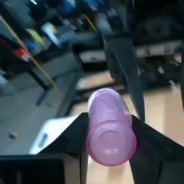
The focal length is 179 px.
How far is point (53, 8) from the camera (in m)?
2.69
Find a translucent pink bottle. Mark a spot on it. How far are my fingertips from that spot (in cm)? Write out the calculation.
Where the fingertips would meet: pixel (110, 123), depth ~ 11.0 cm
Translucent pink bottle: pixel (108, 129), depth ~ 7.9 cm
Ahead = object depth - fingertip depth = 7.9 - 11.0 = -3.1 cm
Right of the fingertips ~ -0.4 cm
Down from the fingertips ~ -0.3 cm
Straight-line distance = sqrt(ahead**2 + right**2 + down**2) = sqrt((-3.1)**2 + (-0.4)**2 + (-0.3)**2) = 3.1 cm
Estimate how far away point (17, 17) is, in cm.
304.2
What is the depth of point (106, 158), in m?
0.08
